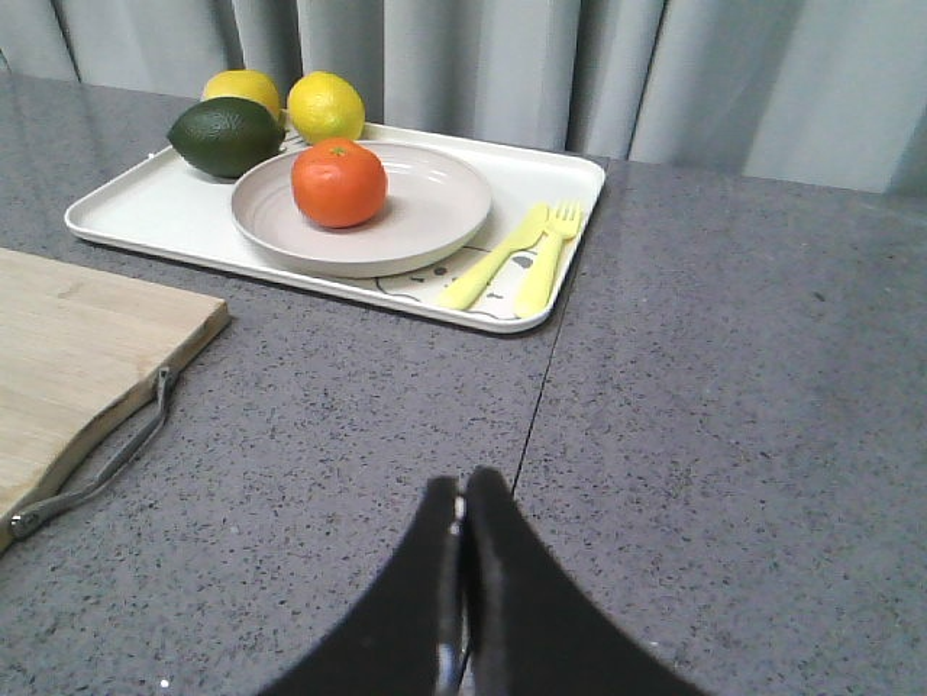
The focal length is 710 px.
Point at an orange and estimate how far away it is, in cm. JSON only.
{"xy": [336, 177], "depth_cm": 51.6}
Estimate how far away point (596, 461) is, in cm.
37.6
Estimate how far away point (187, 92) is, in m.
0.770
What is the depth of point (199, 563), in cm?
32.0
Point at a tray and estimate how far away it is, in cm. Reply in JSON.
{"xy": [162, 209], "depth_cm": 57.2}
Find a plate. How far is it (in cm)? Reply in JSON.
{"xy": [439, 199], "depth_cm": 60.0}
